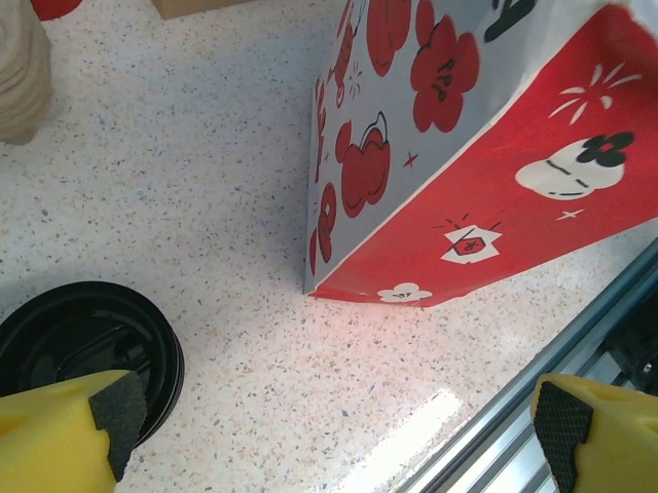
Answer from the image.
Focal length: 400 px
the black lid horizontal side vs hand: Left.
